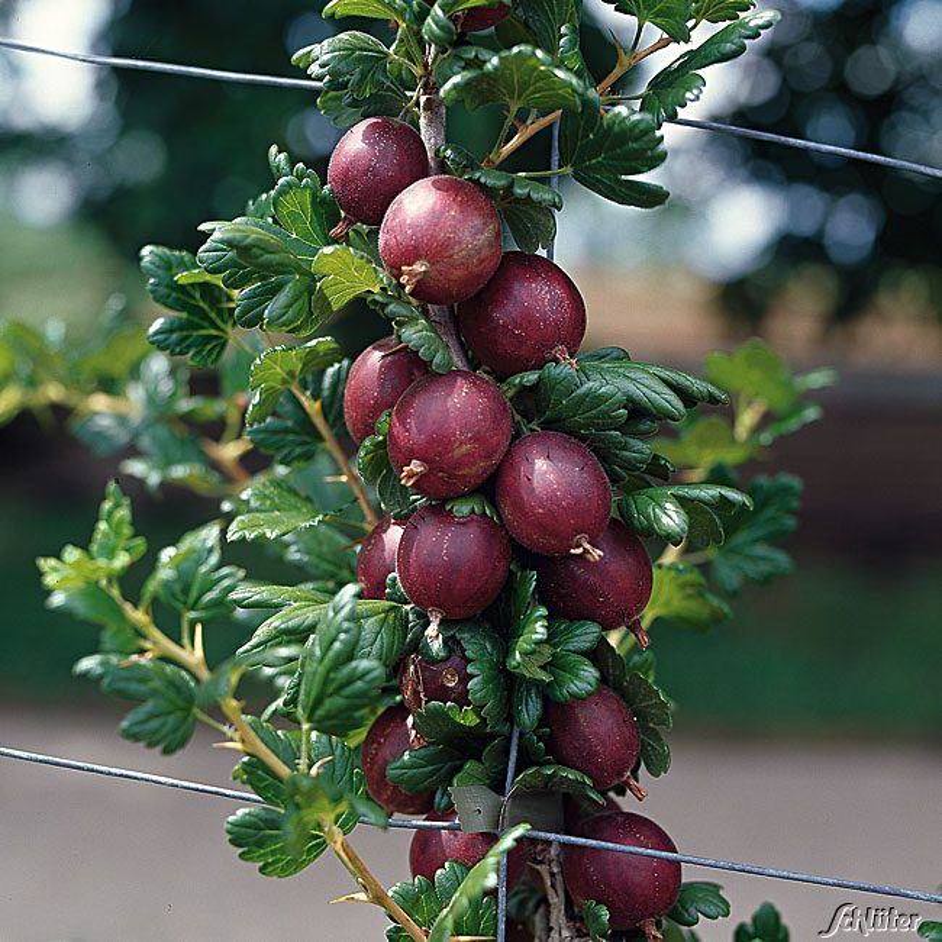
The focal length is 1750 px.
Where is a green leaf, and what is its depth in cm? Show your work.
Pixel: (338, 671)
Edges: (334, 735), (342, 589)
Size in the image = sqrt((342 - 334)^2 + (735 - 589)^2) = 146 px
Actual size ≈ 2.7 cm
Distance from the camera = focal length * actual size / size in the image = 1750 * 2.7 / 146 = 32.4 cm
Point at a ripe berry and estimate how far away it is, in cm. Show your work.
Pixel: (449, 434)
Edges: (410, 486), (487, 380)
Size in the image = sqrt((487 - 410)^2 + (486 - 380)^2) = 131 px
Actual size ≈ 2.5 cm
Distance from the camera = focal length * actual size / size in the image = 1750 * 2.5 / 131 = 33.4 cm
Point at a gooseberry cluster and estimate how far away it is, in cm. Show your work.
Pixel: (518, 486)
Edges: (467, 15), (619, 928)
Size in the image = sqrt((619 - 467)^2 + (928 - 15)^2) = 926 px
Actual size ≈ 18.6 cm
Distance from the camera = focal length * actual size / size in the image = 1750 * 18.6 / 926 = 35.2 cm
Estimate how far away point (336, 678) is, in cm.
31.8
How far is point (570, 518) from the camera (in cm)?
33.8
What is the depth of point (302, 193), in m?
0.358
